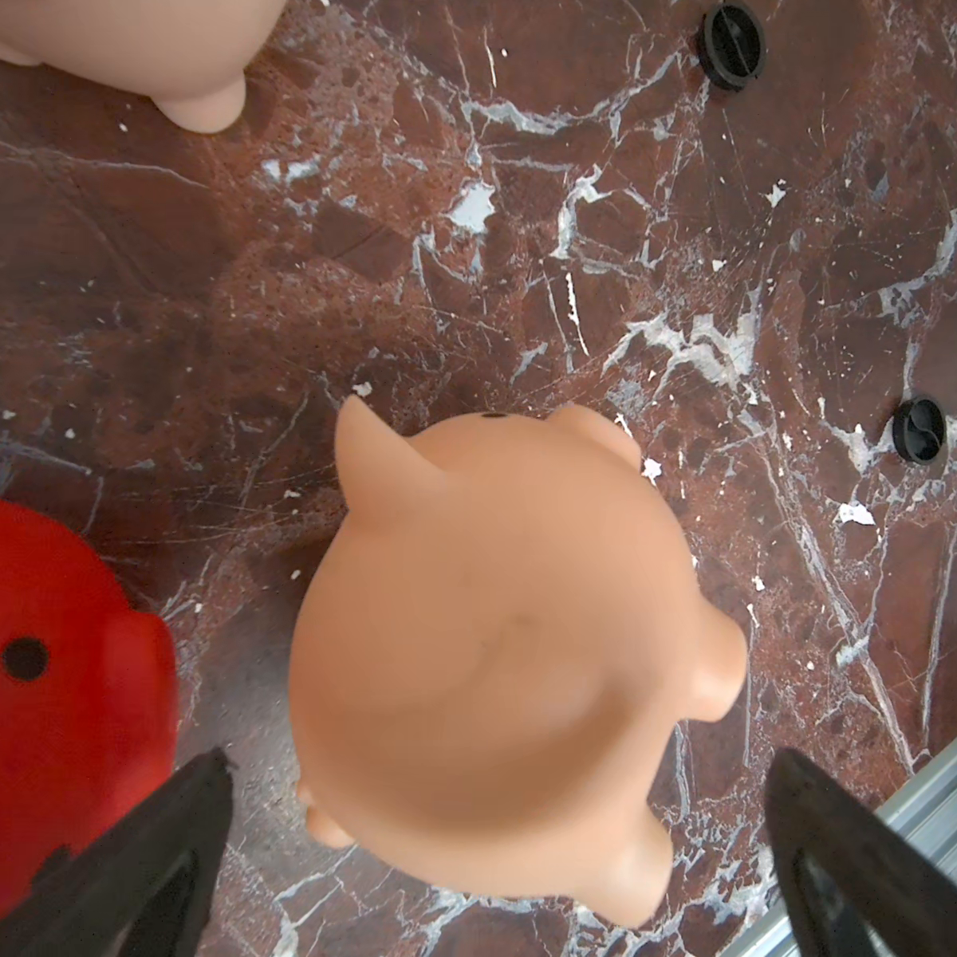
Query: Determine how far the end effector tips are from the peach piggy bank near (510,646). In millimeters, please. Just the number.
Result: 22
